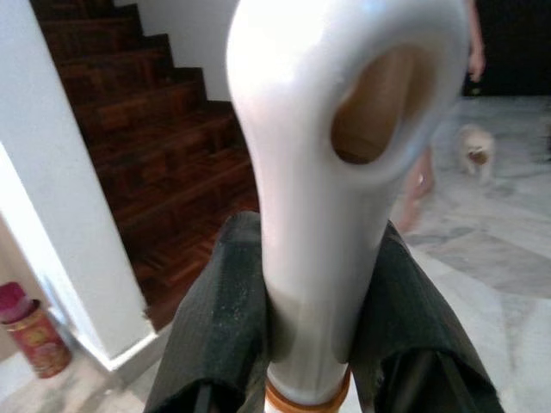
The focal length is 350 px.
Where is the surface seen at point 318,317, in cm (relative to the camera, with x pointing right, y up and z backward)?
(0.7, -2.1, -6.4)

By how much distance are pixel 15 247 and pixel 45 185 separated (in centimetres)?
47.0

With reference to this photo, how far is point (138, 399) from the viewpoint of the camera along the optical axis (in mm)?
947

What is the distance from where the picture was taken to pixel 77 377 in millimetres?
1042

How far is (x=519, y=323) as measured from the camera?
1.005 meters

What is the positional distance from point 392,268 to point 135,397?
1102 mm

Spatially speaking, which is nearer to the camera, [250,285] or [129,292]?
[250,285]

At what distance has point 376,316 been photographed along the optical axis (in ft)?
0.211

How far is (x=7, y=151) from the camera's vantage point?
2.270 feet

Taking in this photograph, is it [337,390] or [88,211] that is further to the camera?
[88,211]

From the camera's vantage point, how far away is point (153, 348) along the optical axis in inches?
40.60

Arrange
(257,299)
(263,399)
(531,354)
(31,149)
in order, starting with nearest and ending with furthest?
1. (257,299)
2. (263,399)
3. (31,149)
4. (531,354)

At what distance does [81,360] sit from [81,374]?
59 mm

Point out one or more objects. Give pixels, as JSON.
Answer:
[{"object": "white handle", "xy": [332, 173]}]

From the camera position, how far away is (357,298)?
0.066m

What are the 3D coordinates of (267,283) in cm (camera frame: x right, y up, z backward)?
(-0.2, -1.5, -6.6)

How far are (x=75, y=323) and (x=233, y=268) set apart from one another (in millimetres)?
1188

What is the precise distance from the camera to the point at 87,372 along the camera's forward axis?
1051mm
